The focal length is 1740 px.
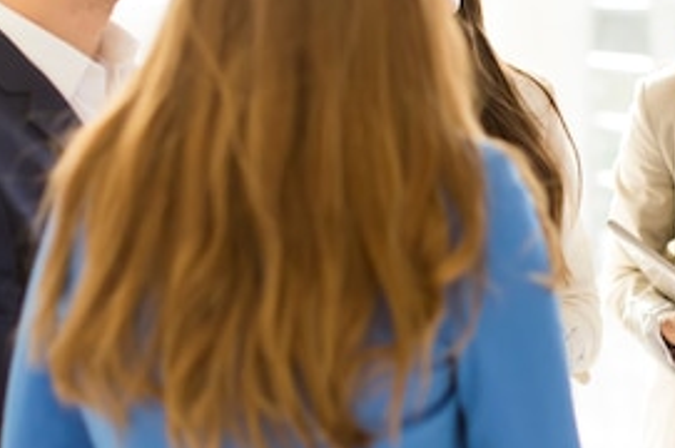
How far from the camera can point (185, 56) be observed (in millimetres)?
1435

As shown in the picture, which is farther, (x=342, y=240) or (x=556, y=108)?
(x=556, y=108)

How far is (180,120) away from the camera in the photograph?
1427 mm

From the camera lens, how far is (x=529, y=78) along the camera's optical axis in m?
2.63

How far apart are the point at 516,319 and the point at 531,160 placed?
1117mm

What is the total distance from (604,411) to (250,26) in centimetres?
451

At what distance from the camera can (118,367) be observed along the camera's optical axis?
56.0 inches

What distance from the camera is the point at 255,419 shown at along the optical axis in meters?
1.39

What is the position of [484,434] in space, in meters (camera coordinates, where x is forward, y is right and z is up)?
(1.44, 0.12, -0.17)

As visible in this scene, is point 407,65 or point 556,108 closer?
point 407,65

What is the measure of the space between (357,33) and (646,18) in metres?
4.89

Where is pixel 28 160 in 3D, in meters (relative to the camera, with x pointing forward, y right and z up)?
(1.88, -0.33, 0.07)

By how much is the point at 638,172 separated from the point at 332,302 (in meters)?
1.50

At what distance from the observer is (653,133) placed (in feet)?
8.94

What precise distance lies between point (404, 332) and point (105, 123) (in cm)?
32

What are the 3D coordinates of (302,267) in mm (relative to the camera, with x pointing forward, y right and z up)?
(1386, -27, -35)

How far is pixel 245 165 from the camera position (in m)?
1.38

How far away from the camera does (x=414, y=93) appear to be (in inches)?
55.0

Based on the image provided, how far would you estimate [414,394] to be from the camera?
142cm

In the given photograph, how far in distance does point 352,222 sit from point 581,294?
4.12ft
